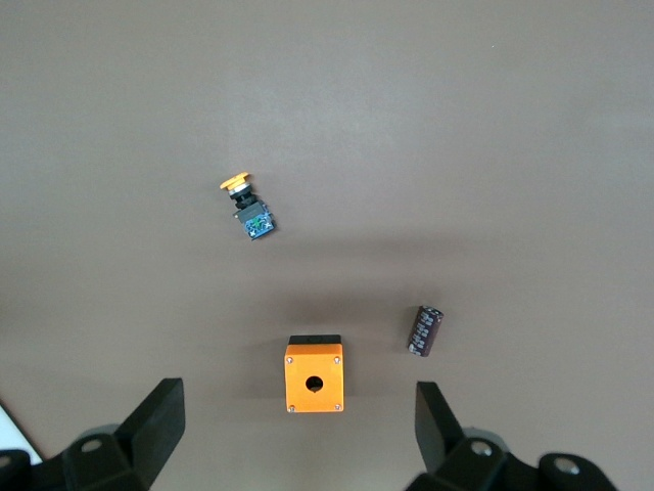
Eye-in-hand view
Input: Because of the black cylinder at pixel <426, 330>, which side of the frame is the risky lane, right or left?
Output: right
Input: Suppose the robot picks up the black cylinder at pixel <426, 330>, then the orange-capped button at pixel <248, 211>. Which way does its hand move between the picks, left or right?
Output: left
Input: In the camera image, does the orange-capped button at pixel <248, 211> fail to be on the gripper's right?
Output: yes
